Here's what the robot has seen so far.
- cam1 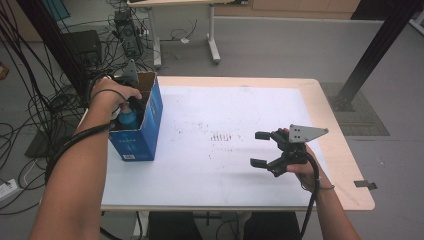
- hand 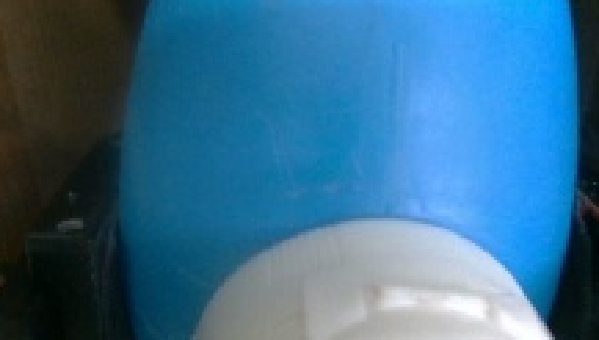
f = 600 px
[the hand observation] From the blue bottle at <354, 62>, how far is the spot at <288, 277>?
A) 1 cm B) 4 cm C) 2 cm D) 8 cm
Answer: C
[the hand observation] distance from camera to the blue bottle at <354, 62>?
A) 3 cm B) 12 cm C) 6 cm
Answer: C
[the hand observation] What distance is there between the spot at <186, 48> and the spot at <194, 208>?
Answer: 2 cm.
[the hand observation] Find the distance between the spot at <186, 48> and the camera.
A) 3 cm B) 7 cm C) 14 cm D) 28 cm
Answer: B
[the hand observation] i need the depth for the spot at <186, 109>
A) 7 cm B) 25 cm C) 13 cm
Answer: A
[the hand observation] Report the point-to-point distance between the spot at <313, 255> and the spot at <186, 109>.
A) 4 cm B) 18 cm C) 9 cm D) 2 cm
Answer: D
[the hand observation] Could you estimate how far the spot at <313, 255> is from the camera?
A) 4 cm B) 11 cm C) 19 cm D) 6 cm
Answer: D
